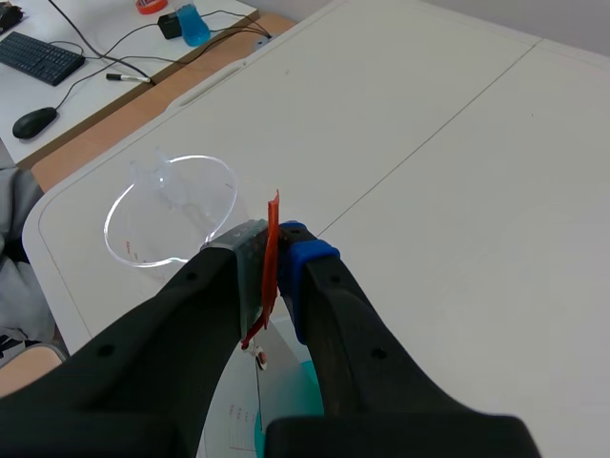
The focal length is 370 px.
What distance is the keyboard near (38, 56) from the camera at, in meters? The depth is 1.039 meters.
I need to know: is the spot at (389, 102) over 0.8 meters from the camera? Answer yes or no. No
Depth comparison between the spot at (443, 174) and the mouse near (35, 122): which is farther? I think the mouse near (35, 122).
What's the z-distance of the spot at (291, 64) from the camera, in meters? Approximately 0.459 meters.
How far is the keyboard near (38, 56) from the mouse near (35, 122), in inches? The distance is about 13.2 inches.
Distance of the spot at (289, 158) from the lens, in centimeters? Approximately 37.4 centimeters.
